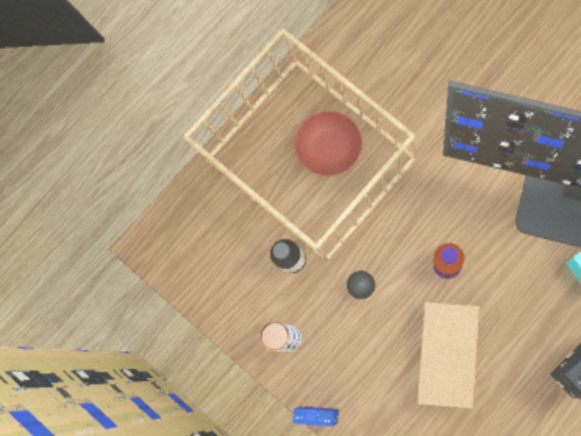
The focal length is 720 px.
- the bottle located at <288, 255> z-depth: 1.36 m
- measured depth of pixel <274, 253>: 1.36 m
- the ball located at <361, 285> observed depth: 1.37 m
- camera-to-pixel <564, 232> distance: 1.37 m
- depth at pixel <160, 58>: 2.31 m
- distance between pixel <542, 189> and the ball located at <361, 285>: 0.41 m
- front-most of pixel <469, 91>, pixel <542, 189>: pixel <469, 91>
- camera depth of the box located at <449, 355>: 1.31 m
